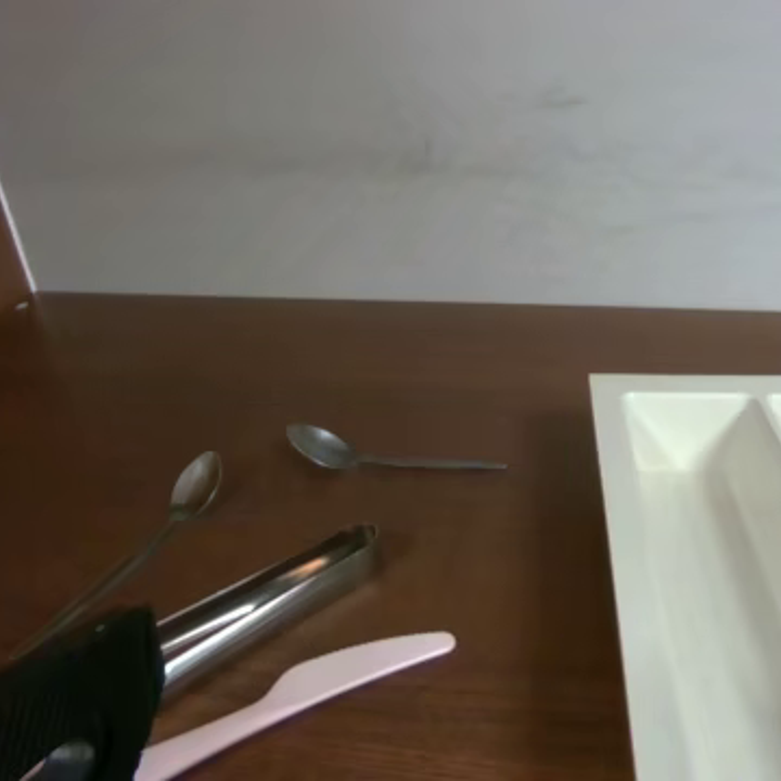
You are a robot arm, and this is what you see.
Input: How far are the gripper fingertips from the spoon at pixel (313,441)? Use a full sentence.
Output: The gap between the jaw tips and the spoon at pixel (313,441) is about 34.4 centimeters.
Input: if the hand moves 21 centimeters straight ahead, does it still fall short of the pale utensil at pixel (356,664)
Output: No.
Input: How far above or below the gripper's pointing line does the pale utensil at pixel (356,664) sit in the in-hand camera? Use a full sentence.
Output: In the gripper frame, the vertical correction needed to align with the pale utensil at pixel (356,664) is 16.1 centimeters down.
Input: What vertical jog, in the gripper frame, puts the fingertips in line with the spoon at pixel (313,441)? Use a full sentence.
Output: The gripper's vertical error to the spoon at pixel (313,441), expressed in its own frame, is 14.0 centimeters down.
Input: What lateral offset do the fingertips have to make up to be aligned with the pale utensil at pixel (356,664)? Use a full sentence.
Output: Measured left/right from the fingertips, the pale utensil at pixel (356,664) sits 5.8 centimeters left.
